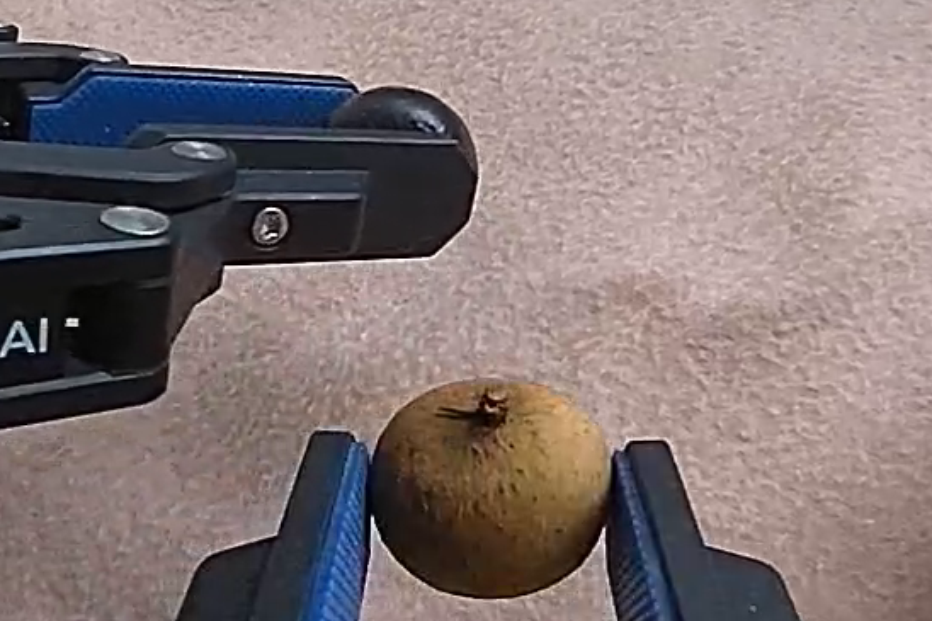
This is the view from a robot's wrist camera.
the brown fruit @ x=492, y=477 measured width	2.6 centimetres
far object the brown fruit @ x=492, y=477 vs the peach cloth	The peach cloth
